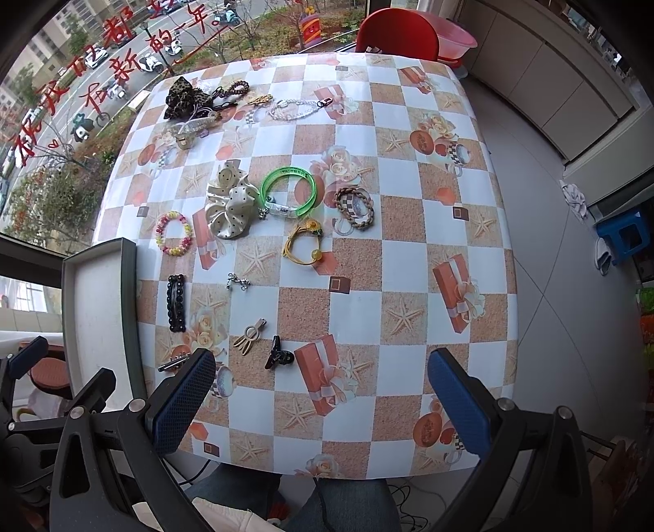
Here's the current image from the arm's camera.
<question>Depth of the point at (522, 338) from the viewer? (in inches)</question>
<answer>Approx. 31.1 in.</answer>
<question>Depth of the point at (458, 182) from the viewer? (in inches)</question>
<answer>Approx. 12.7 in.</answer>
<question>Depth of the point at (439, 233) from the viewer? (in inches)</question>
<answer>Approx. 12.4 in.</answer>
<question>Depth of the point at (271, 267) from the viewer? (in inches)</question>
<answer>Approx. 12.5 in.</answer>
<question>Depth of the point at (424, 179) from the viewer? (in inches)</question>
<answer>Approx. 12.9 in.</answer>
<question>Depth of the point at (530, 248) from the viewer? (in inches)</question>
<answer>Approx. 33.6 in.</answer>
